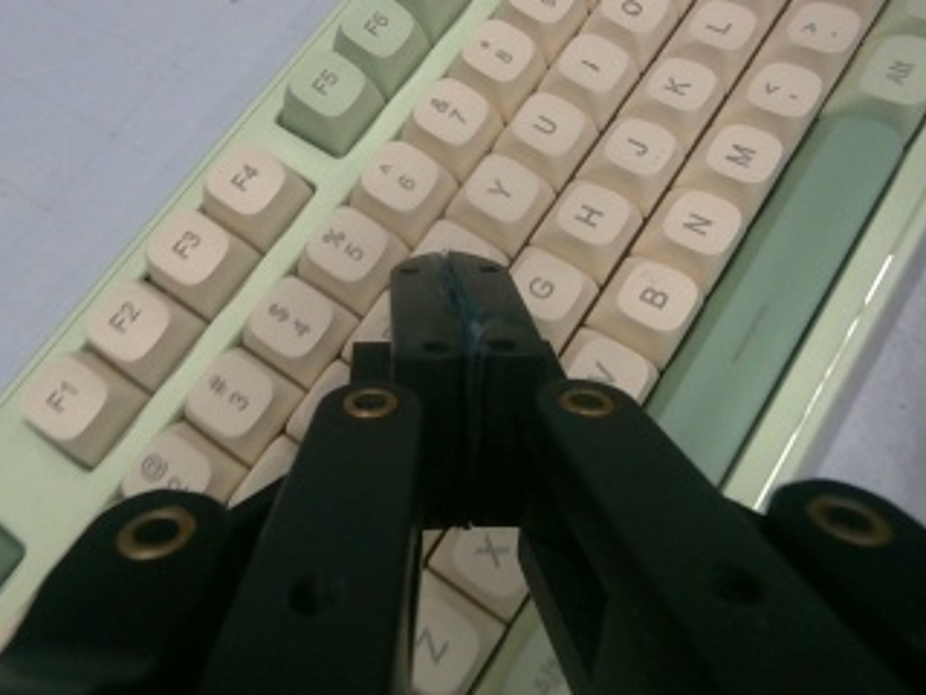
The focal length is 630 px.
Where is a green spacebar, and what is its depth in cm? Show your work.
Pixel: (719, 380)
Endpoints: (731, 265), (814, 311)
Apparent size = √((814 − 731)² + (311 − 265)²) = 95 px
True size ≈ 1.8 cm
Depth = focal length × true size ÷ apparent size = 630 × 1.8 ÷ 95 = 11.9 cm
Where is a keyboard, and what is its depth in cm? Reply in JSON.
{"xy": [690, 154], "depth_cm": 13.7}
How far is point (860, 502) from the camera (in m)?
0.063
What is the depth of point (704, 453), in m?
0.113
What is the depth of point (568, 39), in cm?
14.5
